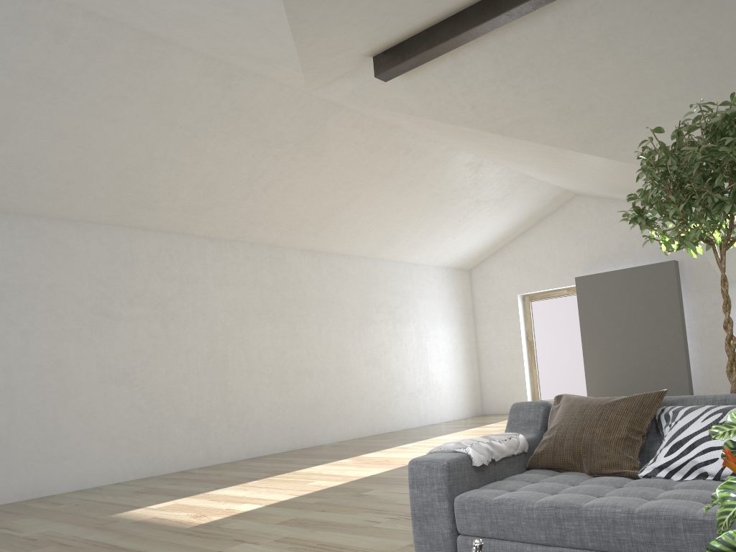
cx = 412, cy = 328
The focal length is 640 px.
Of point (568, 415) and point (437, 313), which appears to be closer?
point (568, 415)

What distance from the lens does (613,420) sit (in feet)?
8.53

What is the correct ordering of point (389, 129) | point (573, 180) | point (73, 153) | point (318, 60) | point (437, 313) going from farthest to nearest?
point (437, 313) > point (573, 180) > point (389, 129) > point (73, 153) > point (318, 60)

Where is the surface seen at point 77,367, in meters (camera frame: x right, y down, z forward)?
(-3.42, 0.40, 6.53)

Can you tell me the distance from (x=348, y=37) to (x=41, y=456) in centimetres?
484

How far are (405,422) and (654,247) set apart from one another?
190 inches

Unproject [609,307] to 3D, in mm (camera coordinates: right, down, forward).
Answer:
(3147, -335, 10192)

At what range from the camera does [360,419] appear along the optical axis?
957cm

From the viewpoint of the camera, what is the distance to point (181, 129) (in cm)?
603

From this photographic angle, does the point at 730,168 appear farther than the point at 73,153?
No

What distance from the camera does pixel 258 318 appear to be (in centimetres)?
834

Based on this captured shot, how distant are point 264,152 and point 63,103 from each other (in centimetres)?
201

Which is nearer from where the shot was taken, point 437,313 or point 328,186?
point 328,186

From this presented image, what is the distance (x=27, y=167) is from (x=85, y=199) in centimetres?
71

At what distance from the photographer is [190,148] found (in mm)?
6321

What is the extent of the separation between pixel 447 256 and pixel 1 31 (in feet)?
25.1

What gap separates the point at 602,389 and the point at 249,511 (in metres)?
7.11

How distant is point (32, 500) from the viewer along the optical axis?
19.6ft

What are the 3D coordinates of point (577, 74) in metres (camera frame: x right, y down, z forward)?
(1.42, -2.18, 5.47)

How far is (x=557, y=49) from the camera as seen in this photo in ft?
17.2

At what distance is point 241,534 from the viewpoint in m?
3.85

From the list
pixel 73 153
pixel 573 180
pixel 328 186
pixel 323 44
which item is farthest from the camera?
pixel 573 180

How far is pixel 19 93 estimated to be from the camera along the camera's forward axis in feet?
16.5
